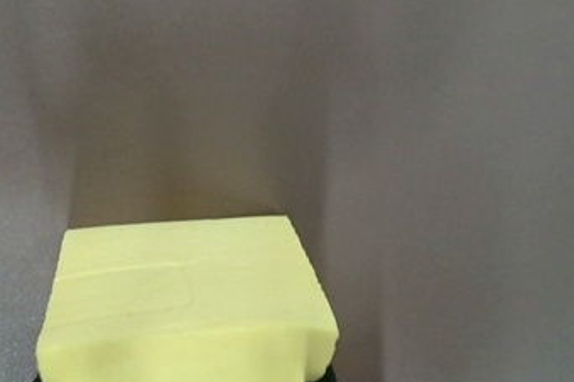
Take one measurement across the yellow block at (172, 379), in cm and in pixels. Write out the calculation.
True size ≈ 5.4 cm
Endpoints: (43, 379), (313, 379)
Size in the image = 313 − 43 = 270 px
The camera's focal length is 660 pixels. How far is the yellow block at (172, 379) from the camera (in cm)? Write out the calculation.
Depth = focal length × true size / size in the image = 660 × 5.4 / 270 = 13.2 cm
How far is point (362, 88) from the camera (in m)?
0.178
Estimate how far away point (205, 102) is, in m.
0.171
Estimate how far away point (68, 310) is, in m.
0.132
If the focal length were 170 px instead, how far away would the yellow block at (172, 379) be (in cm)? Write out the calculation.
Depth = focal length × true size / size in the image = 170 × 5.4 / 270 = 3.4 cm
